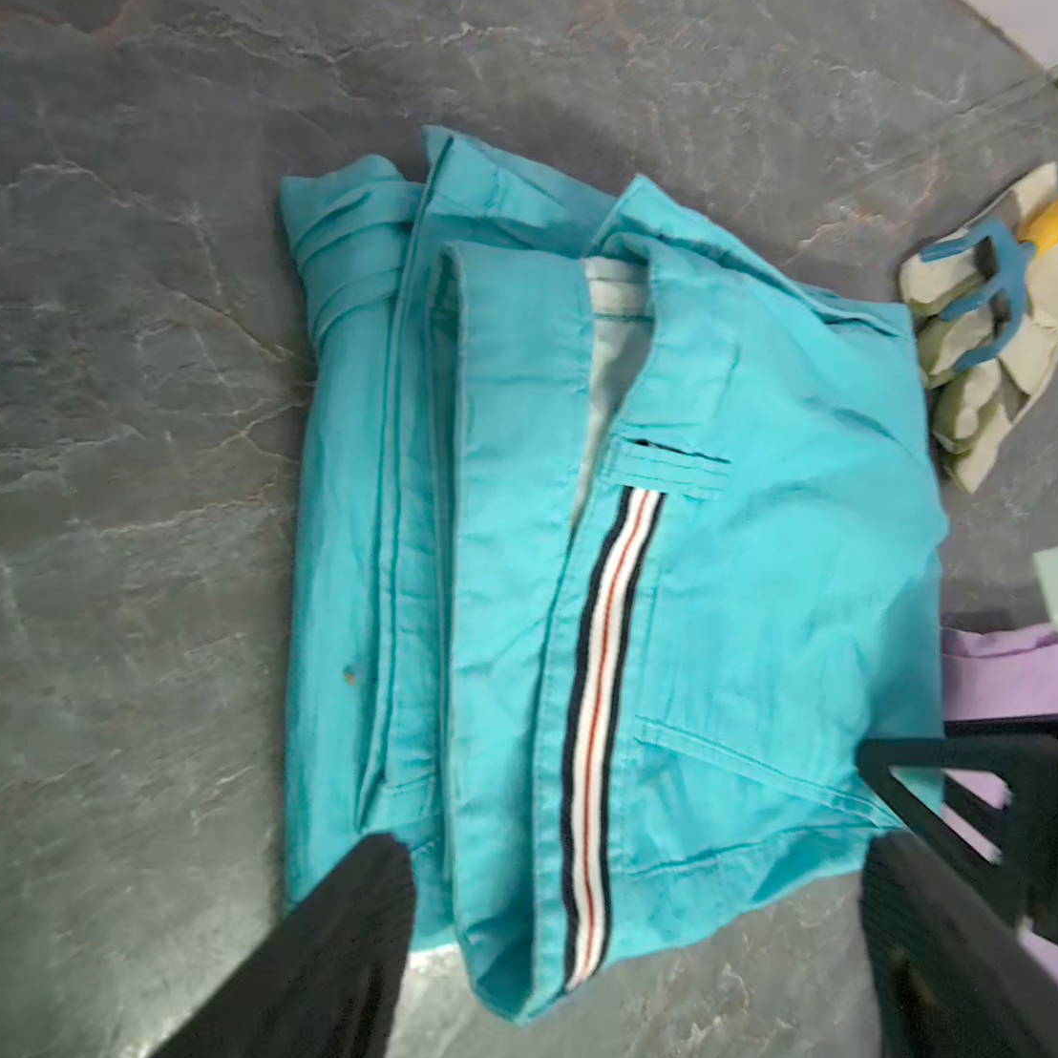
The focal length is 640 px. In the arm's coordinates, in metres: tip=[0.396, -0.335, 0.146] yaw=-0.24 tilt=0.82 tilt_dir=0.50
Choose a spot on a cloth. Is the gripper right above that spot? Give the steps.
Cloth: at (623, 527)
Going straight down, the gripper lands at: (392, 714)
Gap right in the image ≈ 0.067 m
Gap up in the image ≈ 0.048 m
Image right, in the arm's axes = (cos(yaw), sin(yaw)) = (cos(-0.24), sin(-0.24)) = (0.971, -0.238)
Image up, in the arm's axes = (-sin(yaw), cos(yaw)) = (0.238, 0.971)
Move = gap right × image right + gap up × image up = 0.067 × (0.971, -0.238) + 0.048 × (0.238, 0.971) = (0.076, 0.031) m
New position = tip + move = (0.396, -0.335) + (0.076, 0.031) = (0.472, -0.304) m
Length of the move = √(0.076² + 0.031²) = 0.082 m
Lined up (within 0.02 m)? 0.082 ≥ 0.02, so no
